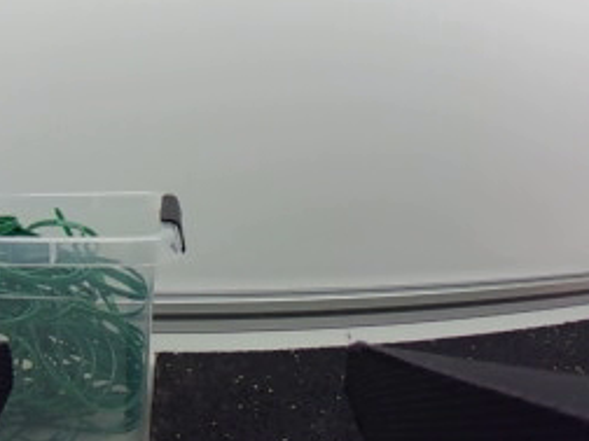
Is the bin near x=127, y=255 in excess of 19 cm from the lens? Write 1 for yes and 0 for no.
1
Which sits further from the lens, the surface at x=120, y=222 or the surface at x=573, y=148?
It's the surface at x=573, y=148.
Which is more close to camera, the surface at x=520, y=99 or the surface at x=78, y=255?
The surface at x=78, y=255, it seems.
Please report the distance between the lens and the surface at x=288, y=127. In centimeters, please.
About 62.3 cm from the camera.
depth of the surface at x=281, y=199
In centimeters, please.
64.0 cm from the camera.
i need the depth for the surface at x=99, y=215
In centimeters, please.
Around 44.4 cm.
